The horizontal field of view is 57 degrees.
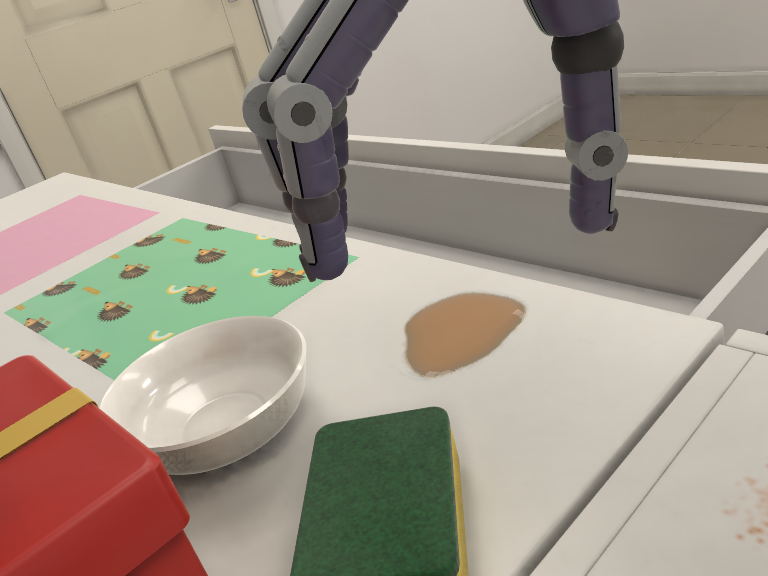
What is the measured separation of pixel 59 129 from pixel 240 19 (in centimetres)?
63.9

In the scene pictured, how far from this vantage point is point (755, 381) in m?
0.341

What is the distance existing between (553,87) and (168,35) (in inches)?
75.33

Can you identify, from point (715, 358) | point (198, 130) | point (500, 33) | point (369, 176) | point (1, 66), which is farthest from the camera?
point (500, 33)

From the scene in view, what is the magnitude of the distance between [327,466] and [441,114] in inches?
102.30

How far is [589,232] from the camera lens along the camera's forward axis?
27.2 cm

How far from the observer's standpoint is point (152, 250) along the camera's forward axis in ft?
2.280

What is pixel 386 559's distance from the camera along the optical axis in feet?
0.860

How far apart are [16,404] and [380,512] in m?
0.157

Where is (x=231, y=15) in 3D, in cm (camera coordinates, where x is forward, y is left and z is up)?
(208.6, 45.4, 81.1)

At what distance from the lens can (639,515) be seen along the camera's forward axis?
11.44 inches

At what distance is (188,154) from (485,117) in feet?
4.544

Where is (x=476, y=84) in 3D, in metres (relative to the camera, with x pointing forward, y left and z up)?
(2.890, -0.381, 0.839)

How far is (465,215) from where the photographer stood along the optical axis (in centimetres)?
85.0

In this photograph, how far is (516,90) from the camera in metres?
3.077

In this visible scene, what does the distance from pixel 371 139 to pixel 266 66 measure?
0.729 meters

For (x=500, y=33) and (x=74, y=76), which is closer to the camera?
(x=74, y=76)

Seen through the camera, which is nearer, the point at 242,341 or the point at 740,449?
the point at 740,449

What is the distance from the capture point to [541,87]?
10.489ft

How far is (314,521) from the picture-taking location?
0.943 feet

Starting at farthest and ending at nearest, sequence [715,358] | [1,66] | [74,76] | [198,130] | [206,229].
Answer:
[198,130]
[74,76]
[1,66]
[206,229]
[715,358]

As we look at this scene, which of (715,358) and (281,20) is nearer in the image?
(715,358)

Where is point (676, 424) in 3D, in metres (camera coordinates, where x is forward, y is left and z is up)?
(0.329, -0.137, -0.064)
